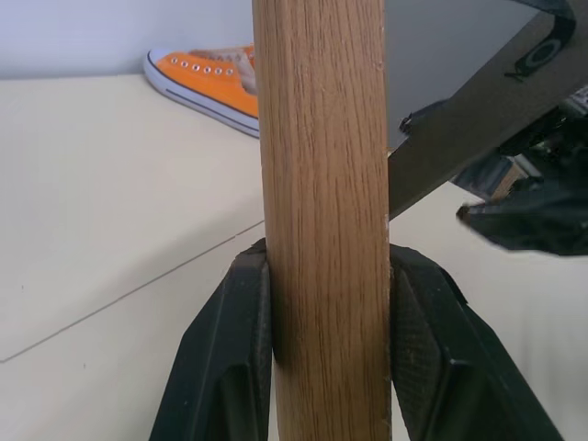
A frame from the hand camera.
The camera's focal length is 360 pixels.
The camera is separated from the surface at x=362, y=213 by 80 millimeters.
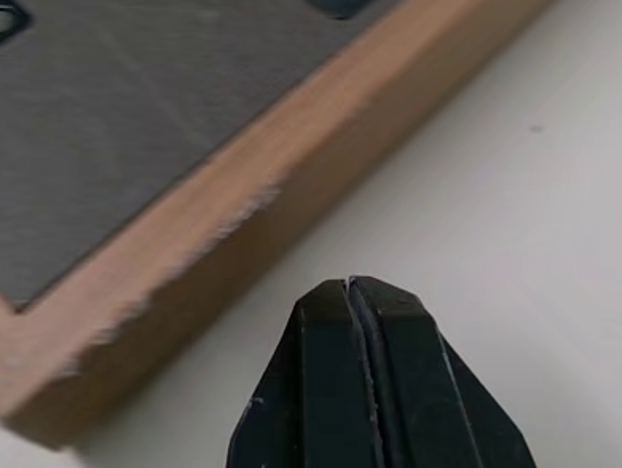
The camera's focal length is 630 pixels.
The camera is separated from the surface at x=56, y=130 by 96 millimeters.
